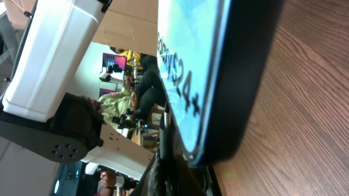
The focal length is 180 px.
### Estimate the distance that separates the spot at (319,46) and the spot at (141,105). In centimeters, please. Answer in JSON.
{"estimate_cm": 188.7}

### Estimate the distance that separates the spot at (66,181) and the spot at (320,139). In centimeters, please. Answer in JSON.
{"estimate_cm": 447.9}

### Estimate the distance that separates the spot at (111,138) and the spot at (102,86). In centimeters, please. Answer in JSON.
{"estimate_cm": 351.9}

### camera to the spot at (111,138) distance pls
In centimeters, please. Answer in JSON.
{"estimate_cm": 32.7}

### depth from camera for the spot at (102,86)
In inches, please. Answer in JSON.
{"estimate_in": 140.9}

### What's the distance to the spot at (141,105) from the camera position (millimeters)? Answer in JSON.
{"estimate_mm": 2055}

